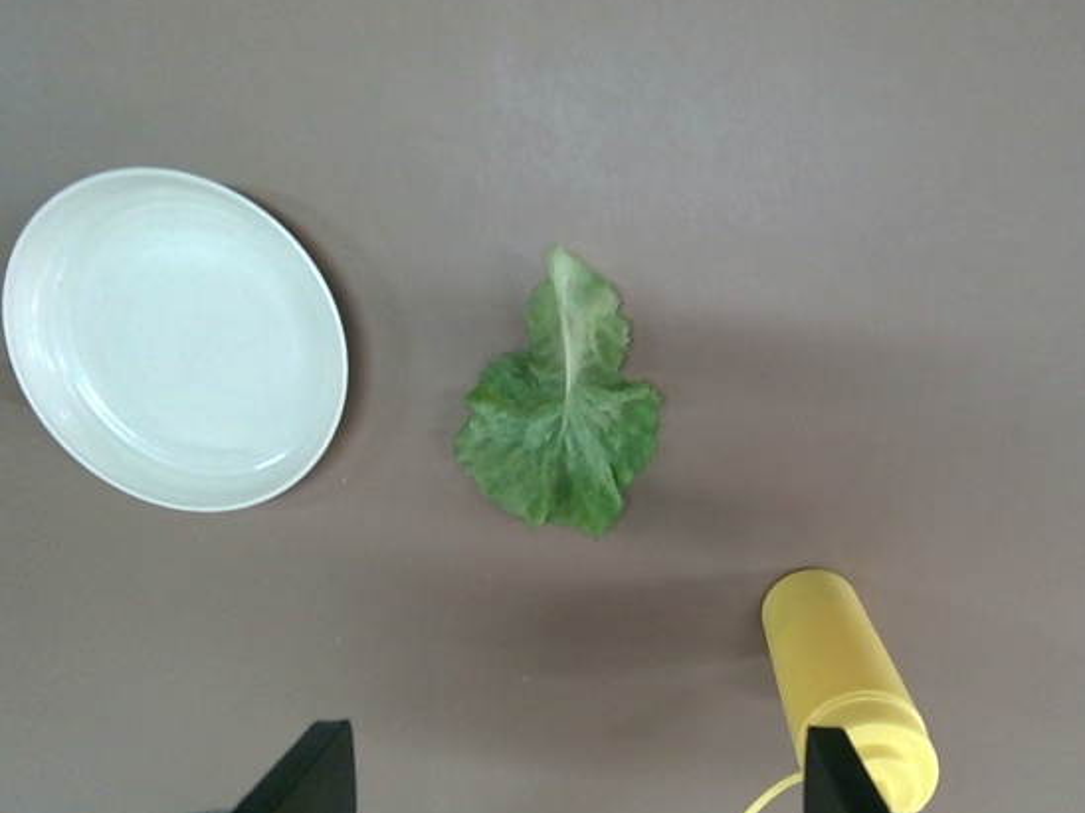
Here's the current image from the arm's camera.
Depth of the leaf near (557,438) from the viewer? 46.2 cm
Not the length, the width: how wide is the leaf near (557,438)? 11.1 cm
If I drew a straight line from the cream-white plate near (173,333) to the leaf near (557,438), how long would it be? 23.9 cm
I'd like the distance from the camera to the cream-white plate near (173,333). 45.6 cm
